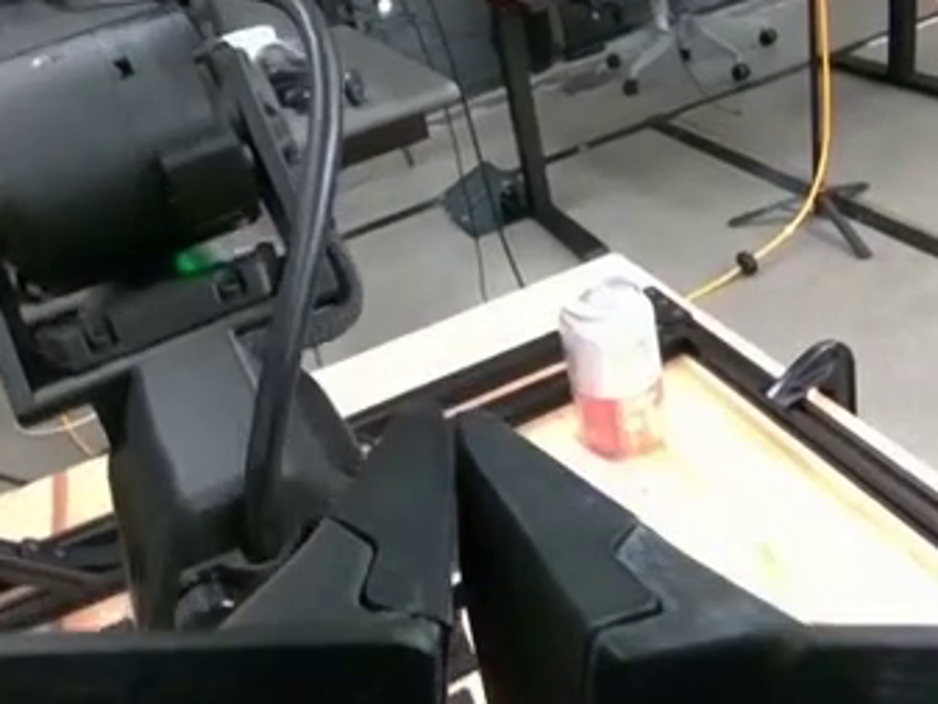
### Tell me the actual length of the can at pixel column 605, row 318. A rough figure will do. Write numbers in words.
Thirteen centimetres.

### For the can at pixel column 605, row 318, is its width over 10 centimetres? Write 1 for yes and 0 for no.
0

